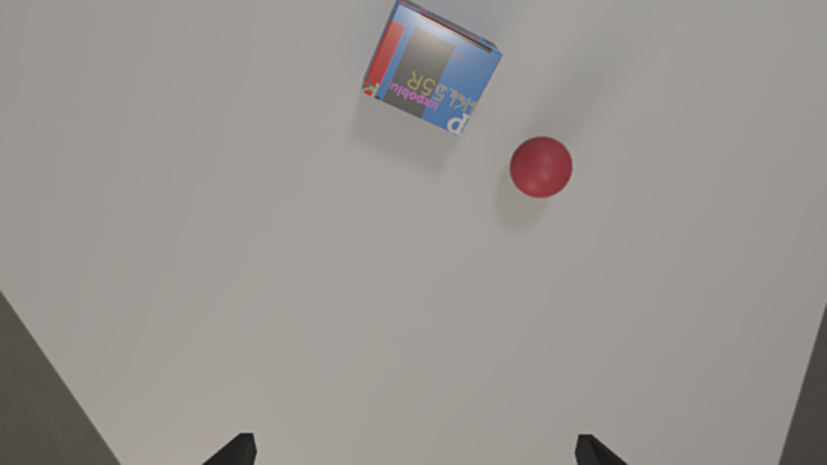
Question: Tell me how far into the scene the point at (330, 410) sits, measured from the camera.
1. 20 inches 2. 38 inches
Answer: 1.

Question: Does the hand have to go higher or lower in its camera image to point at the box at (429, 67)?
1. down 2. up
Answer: 2.

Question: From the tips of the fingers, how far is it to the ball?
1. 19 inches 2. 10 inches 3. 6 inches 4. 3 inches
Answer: 2.

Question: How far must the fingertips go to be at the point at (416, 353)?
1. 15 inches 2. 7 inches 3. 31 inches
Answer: 1.

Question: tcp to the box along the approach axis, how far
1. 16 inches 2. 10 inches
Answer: 2.

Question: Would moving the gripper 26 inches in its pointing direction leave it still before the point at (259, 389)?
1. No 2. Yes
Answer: 1.

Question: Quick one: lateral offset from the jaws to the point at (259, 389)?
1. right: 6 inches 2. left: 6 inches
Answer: 2.

